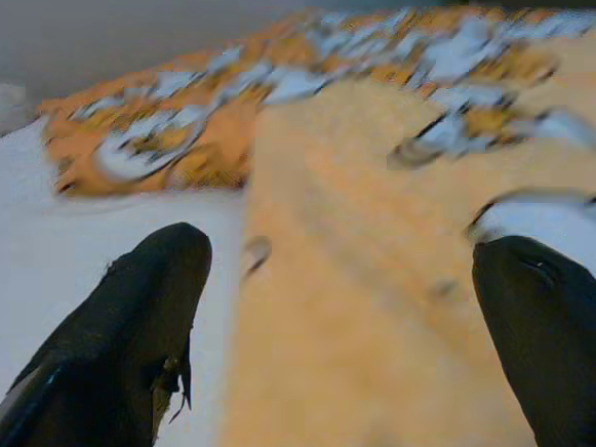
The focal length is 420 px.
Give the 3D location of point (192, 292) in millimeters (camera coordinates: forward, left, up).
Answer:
(91, 23, -15)

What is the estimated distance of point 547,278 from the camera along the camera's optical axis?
0.244 feet

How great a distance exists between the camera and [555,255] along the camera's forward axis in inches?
3.13

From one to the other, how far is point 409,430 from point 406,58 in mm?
649

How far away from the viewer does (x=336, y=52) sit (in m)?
0.863

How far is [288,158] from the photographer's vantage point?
0.411 metres

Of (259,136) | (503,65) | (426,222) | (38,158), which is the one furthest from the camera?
(38,158)

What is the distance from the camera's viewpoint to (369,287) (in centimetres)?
28.6

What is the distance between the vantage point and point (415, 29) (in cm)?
85.0

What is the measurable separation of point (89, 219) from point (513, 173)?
500mm

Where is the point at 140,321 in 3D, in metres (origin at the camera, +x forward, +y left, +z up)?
(0.066, 0.025, -0.015)

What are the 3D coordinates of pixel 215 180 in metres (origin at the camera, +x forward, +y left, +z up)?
(0.511, 0.099, 0.052)

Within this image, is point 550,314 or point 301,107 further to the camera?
point 301,107

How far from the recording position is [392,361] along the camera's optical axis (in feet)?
0.800

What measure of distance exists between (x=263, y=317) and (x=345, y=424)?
0.090m

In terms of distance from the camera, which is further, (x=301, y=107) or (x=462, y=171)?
(x=301, y=107)

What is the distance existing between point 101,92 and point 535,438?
3.771ft

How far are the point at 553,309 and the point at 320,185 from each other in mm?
314

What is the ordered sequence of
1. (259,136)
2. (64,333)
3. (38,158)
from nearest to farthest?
(64,333), (259,136), (38,158)

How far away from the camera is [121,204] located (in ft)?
1.850

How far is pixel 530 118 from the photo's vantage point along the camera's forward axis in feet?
1.483

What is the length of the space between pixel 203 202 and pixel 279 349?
28.6 cm

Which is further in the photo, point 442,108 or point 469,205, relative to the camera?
point 442,108
